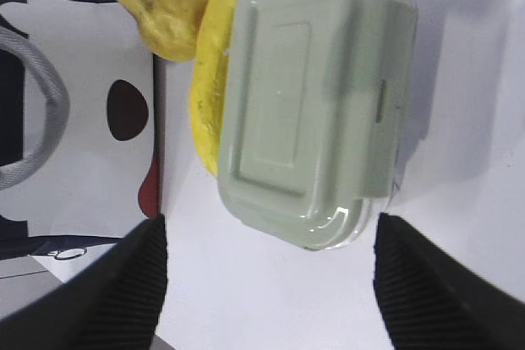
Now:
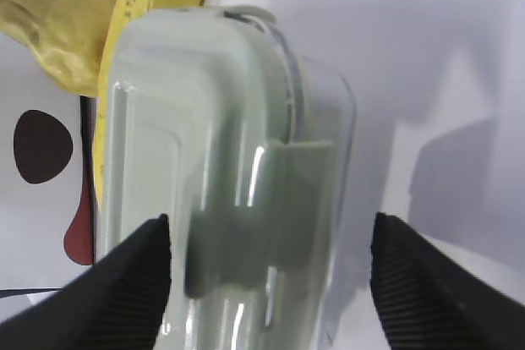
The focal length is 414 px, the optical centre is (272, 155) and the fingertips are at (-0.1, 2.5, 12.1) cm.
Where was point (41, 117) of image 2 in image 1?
[126, 88]
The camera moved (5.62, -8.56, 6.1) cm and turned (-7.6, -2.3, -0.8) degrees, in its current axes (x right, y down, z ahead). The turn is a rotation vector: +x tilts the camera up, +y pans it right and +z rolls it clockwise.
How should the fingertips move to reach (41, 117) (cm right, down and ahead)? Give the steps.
Match in image 1: (126, 88)
Lens distortion: small
With the camera's turn undone = (126, 88) rotated by (7.6, 2.3, 0.8) degrees = (142, 29)
Disparity in x = 142 − 41 = 101 px
Pixels from centre = 142 − 272 = -130 px
Depth = (focal length × move right − pixels from centre × move ahead) ÷ disparity = (414 × 5.62 − (-130) × 6.1) ÷ 101 = (2326.68 − (-793)) ÷ 101 = 3119.68 ÷ 101 = 30.9 cm
Right of the camera ≈ -17.0 cm
Down from the camera ≈ -2.8 cm
Offset = (right, down, depth) − fingertips = (-17.0, -2.8, 30.9) − (-0.1, 2.5, 12.1) = (-16.9, -5.3, 18.8) cm
If I closed now, would that point be between the fingertips? no
